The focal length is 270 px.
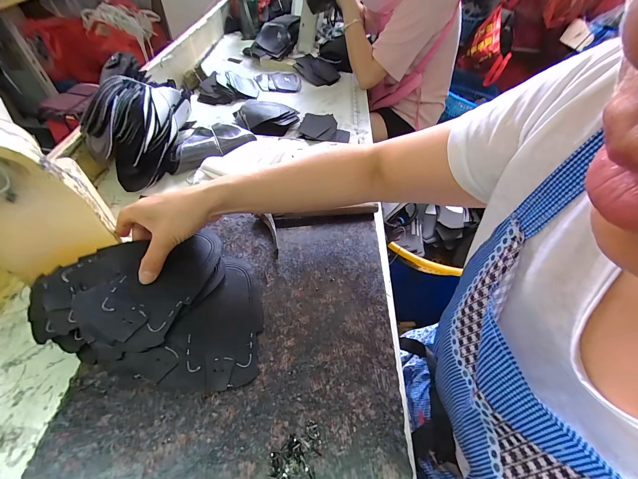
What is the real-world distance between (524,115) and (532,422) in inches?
8.84

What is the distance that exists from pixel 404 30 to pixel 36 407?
1069mm

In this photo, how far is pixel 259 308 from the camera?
0.354 metres

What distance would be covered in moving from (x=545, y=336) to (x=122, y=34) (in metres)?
2.384

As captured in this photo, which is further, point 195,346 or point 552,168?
point 195,346

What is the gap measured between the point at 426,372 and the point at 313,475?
0.737 ft

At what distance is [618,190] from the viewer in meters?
0.073

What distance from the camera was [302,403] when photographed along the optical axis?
11.59 inches

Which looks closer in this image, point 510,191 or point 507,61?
point 510,191

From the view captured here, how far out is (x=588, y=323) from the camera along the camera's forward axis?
0.167 metres

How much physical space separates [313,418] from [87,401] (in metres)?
0.233

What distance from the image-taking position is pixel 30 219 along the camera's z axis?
0.989ft

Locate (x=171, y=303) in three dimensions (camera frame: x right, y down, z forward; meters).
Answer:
(-0.170, 0.073, 0.315)

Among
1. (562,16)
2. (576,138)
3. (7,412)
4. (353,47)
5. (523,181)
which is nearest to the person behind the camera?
(576,138)

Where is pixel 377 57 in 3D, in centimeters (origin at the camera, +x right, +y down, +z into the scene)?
(17.3, -53.4, 80.7)

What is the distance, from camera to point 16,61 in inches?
58.18

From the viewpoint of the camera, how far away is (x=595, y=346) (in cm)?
16.3

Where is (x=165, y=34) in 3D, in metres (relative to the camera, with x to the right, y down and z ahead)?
(-1.031, -1.370, 1.837)

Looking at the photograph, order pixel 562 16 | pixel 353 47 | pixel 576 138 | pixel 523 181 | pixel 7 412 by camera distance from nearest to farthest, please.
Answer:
pixel 576 138, pixel 523 181, pixel 7 412, pixel 353 47, pixel 562 16

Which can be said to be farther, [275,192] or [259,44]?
[259,44]

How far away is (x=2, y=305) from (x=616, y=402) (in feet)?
2.011

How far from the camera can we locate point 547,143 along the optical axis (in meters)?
0.198

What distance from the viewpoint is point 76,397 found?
0.284 meters
